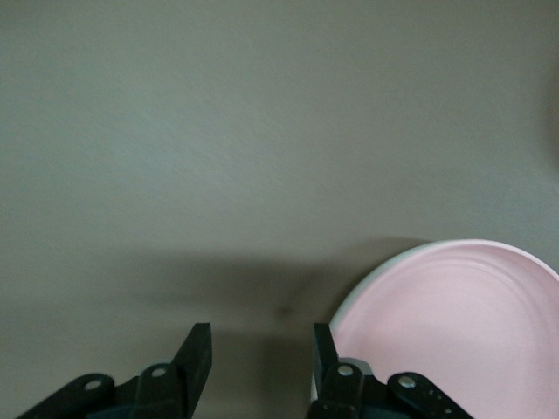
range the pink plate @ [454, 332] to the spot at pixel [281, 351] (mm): 123
